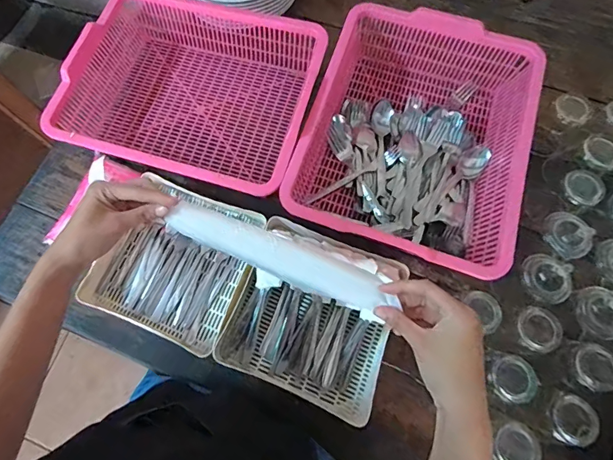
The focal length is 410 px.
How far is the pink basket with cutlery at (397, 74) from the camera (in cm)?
64.3
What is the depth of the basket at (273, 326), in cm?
57.4
